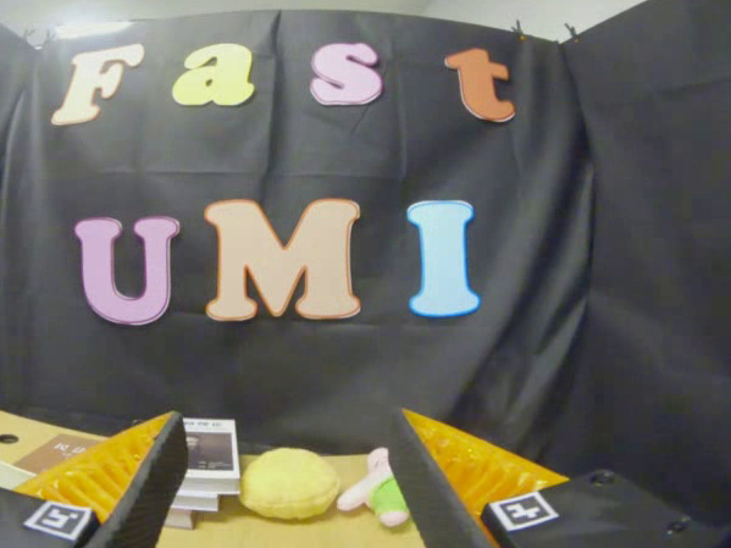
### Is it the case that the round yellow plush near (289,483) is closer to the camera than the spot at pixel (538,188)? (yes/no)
Yes.

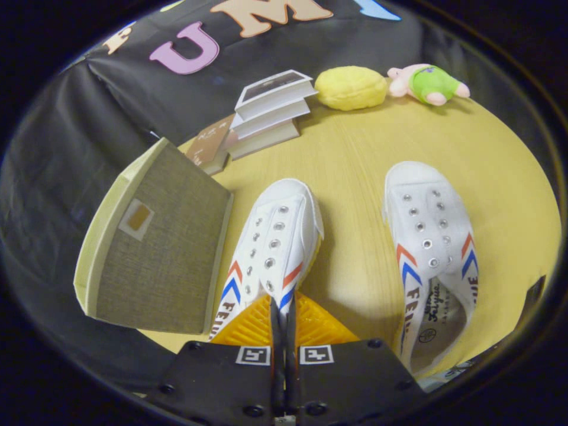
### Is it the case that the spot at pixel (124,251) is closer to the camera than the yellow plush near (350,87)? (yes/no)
Yes.

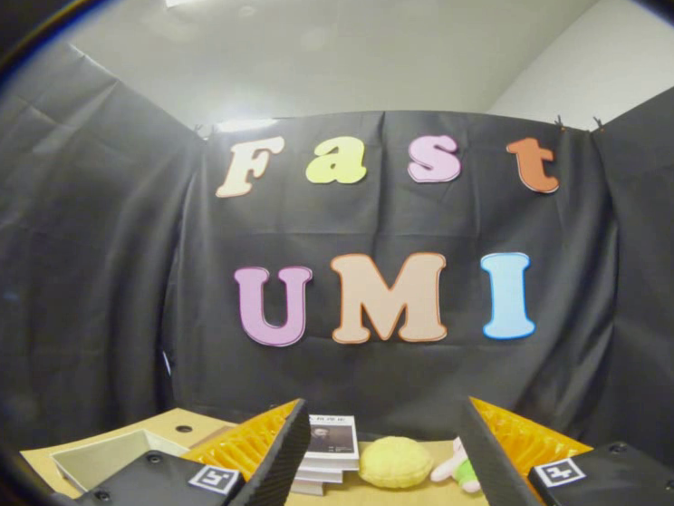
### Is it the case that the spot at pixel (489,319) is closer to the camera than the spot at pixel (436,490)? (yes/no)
No.

